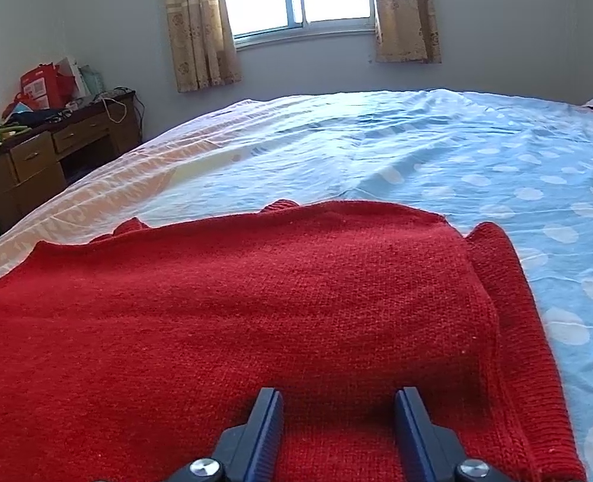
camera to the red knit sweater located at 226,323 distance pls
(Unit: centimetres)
Maybe 15.2 cm.

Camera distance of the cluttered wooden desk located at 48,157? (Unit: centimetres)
Estimated at 142.9 cm.

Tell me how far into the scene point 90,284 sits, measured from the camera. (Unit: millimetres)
219 mm from the camera.

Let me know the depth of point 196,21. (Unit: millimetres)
The depth is 1777 mm.

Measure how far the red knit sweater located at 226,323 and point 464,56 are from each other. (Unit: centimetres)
Just about 207.1 cm.

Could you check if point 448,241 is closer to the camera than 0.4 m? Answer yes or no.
yes

